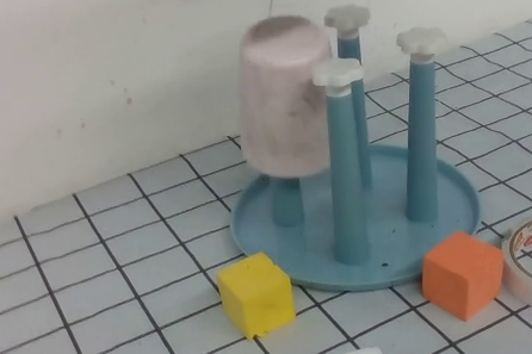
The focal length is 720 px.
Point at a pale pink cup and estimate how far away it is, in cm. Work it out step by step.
Position in the image: (285, 93)
Edges: (281, 176), (287, 16)
Size in pixels = sqrt((287 - 281)^2 + (176 - 16)^2) = 160 px
True size: about 10.4 cm
Distance = focal length * true size / size in pixels = 720 * 10.4 / 160 = 46.8 cm
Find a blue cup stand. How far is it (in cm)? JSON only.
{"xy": [450, 206], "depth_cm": 55.7}
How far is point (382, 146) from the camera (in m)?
0.623
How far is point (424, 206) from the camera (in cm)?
53.5
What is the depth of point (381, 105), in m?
0.736
